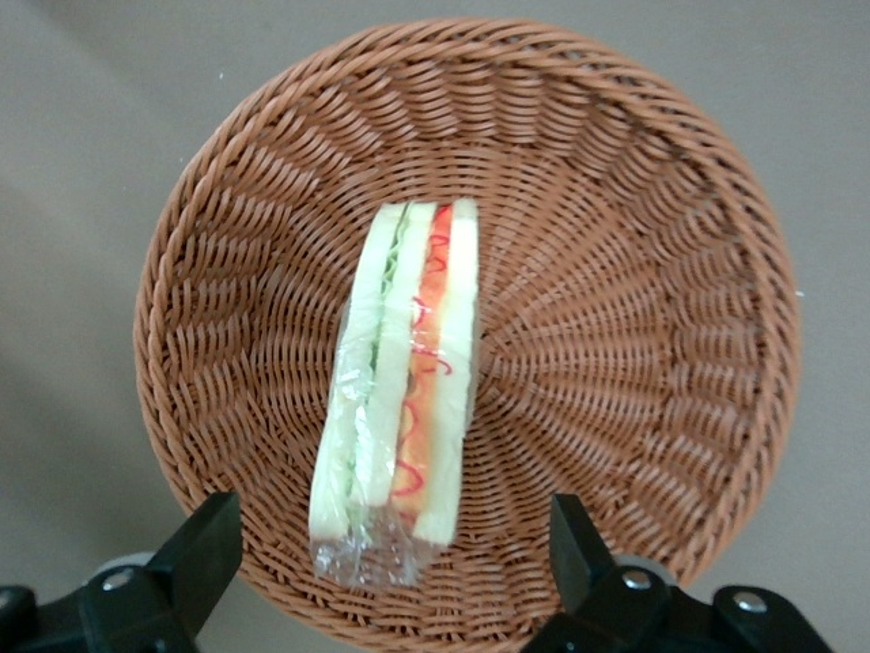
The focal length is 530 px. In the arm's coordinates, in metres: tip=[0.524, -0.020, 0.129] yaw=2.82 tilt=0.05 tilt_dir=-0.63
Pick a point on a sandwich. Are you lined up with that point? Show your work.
Sandwich: at (401, 396)
Where the gripper would land: (401, 495)
Offset right in the picture ~ -0.002 m
Offset up in the picture ~ 0.027 m
Picture right, in the arm's axes = (cos(yaw), sin(yaw)) = (cos(2.82), sin(2.82)) = (-0.949, 0.316)
Picture up, in the arm's axes = (-sin(yaw), cos(yaw)) = (-0.316, -0.949)
Move = offset right * picture right + offset up * picture up = -0.002 * (-0.949, 0.316) + 0.027 * (-0.316, -0.949) = (-0.007, -0.026) m
New position = tip + move = (0.524, -0.020) + (-0.007, -0.026) = (0.517, -0.046) m
Length of the move = sqrt((-0.007)**2 + (-0.026)**2) = 0.027 m
Lined up (within 0.02 m)? 0.027 >= 0.02, so no
